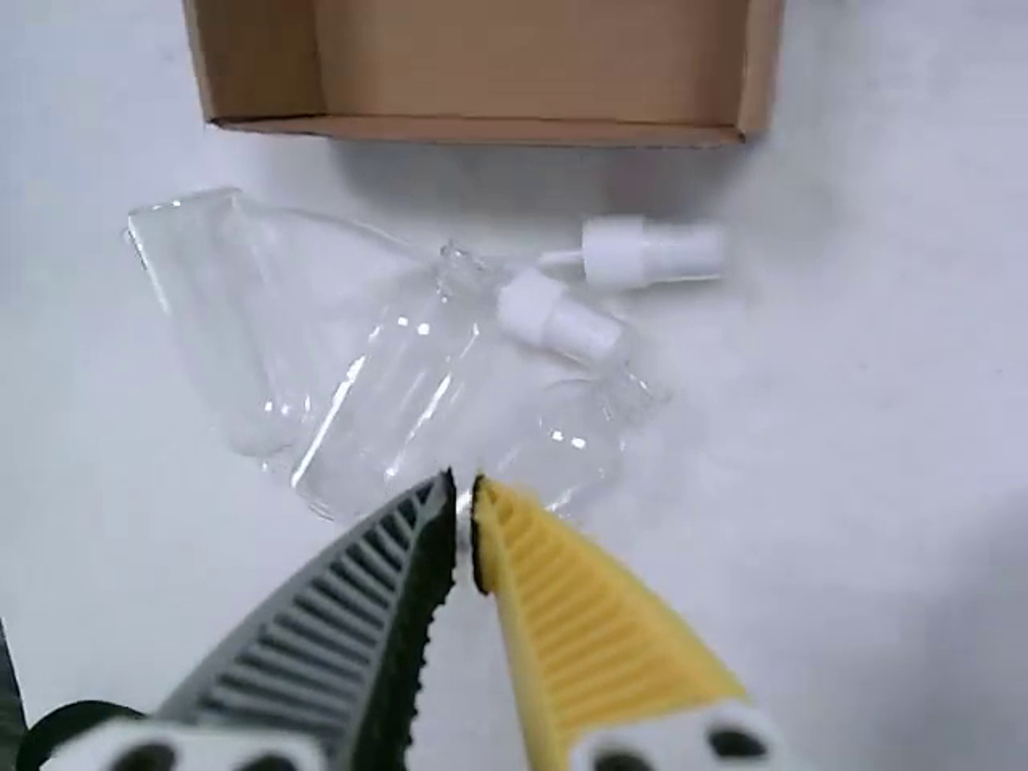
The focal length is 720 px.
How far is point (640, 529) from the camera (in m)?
0.257
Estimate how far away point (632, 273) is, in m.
0.220
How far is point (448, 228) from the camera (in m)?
0.251
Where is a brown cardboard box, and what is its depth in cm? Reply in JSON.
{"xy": [440, 71], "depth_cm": 23.4}
